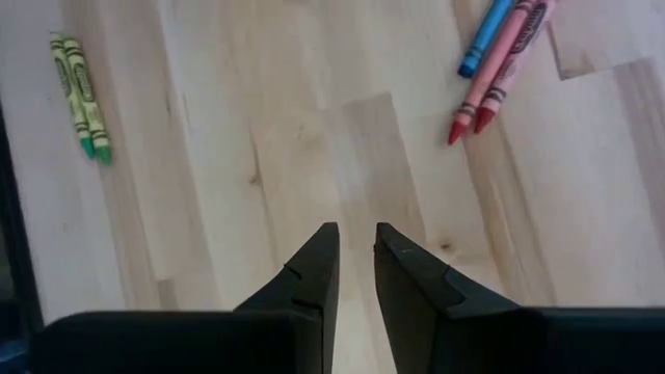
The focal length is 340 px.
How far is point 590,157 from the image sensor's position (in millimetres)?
175

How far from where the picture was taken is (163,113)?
0.729 feet

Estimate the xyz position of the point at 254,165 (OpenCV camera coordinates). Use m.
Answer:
(-0.047, -0.012, 0.210)

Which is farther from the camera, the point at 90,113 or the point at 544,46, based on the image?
the point at 90,113

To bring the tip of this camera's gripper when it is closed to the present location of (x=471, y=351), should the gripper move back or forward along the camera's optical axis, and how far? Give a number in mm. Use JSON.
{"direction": "back", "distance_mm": 59}

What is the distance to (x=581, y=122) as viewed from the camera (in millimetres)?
175

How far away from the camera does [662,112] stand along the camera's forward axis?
16.9 centimetres

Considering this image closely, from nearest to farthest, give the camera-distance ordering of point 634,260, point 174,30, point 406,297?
point 406,297
point 634,260
point 174,30

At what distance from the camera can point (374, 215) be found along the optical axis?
196 mm

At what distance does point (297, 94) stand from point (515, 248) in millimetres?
152

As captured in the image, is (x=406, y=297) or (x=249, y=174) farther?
(x=249, y=174)

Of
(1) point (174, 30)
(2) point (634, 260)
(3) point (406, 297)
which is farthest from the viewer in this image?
(1) point (174, 30)

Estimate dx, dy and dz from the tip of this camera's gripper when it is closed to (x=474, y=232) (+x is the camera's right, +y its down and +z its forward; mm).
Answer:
(69, 8, 76)

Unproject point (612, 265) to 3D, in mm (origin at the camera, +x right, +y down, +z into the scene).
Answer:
(146, 42, 172)

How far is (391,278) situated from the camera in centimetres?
8.6

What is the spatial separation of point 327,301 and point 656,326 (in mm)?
46

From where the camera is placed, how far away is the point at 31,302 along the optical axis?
0.791 ft

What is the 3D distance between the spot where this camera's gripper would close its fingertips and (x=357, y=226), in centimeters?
8.9

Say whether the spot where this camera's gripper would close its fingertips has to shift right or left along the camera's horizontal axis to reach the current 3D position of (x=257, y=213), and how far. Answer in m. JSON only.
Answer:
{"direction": "left", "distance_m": 0.056}

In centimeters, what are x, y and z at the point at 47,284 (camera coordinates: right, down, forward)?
(-20.2, 7.1, 23.9)

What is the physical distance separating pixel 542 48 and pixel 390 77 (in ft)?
0.268

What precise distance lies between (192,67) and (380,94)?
12.3 cm

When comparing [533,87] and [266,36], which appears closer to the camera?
[533,87]

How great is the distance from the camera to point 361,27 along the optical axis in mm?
198

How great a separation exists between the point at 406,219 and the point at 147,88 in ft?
0.619

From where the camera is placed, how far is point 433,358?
0.208ft

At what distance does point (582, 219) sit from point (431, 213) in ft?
0.251
